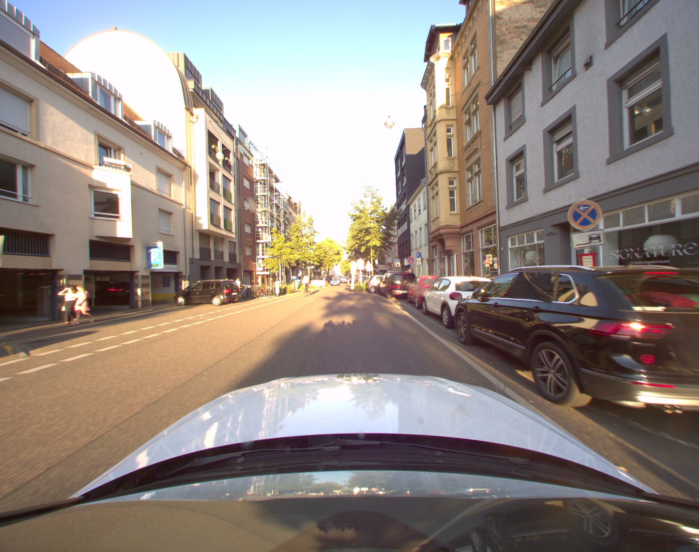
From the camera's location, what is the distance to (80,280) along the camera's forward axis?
12.4 m

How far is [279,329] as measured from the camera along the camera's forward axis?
7697mm

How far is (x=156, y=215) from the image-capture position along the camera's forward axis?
17.4 meters

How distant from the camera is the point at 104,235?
13409 mm

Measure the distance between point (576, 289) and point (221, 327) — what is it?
9.10 m

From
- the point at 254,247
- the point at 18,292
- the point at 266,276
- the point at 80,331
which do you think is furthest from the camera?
the point at 266,276

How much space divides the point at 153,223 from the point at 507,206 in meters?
20.7

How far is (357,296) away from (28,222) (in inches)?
645

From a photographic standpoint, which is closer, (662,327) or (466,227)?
(662,327)

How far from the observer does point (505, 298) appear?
4294 millimetres

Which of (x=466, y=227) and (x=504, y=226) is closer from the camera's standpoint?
(x=504, y=226)

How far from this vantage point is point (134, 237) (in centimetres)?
1551

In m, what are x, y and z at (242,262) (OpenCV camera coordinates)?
(-12.84, -1.34, 29.95)

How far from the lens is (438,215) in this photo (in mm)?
18240

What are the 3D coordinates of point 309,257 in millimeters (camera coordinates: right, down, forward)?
(-6434, -2440, 37564)

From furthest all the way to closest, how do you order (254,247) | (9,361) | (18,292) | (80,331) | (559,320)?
(254,247), (18,292), (80,331), (9,361), (559,320)

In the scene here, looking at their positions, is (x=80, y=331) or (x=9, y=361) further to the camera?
(x=80, y=331)

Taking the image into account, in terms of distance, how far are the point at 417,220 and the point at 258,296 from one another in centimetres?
1846

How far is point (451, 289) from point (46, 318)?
1727 centimetres

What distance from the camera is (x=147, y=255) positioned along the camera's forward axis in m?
16.1

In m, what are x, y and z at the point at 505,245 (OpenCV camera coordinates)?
(6.97, -1.33, 12.05)

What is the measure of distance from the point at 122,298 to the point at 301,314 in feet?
49.6

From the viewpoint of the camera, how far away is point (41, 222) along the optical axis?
10.9 metres
